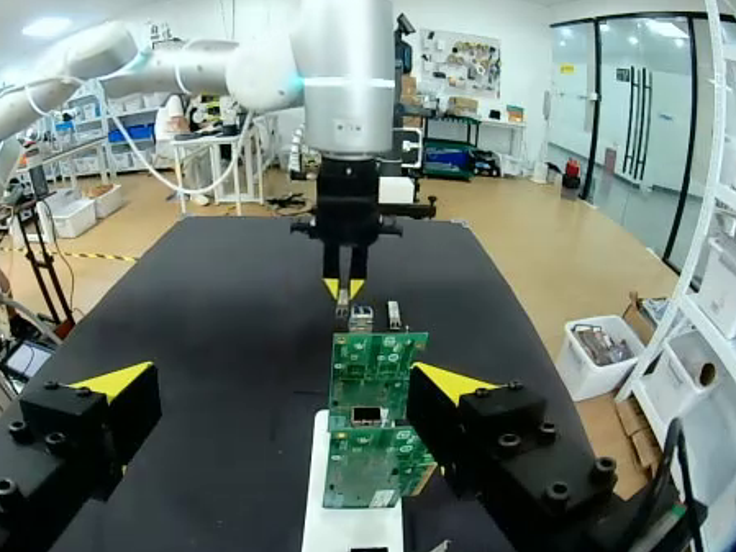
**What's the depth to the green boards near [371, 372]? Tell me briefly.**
Around 247 millimetres.

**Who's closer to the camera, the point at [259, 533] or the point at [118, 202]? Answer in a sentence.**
The point at [259, 533] is nearer the lens.

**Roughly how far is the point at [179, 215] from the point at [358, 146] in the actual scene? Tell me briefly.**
approx 2745 millimetres

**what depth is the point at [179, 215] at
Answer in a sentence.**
I'd say 2557 millimetres.

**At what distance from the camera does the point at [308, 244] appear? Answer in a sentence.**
The depth is 652 millimetres.

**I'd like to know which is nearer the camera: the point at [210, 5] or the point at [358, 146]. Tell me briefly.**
Looks like the point at [358, 146].

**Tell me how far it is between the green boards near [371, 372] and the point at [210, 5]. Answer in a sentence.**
I get 4700 millimetres.

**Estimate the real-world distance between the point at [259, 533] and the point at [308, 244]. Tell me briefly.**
Straight line: 517 millimetres.

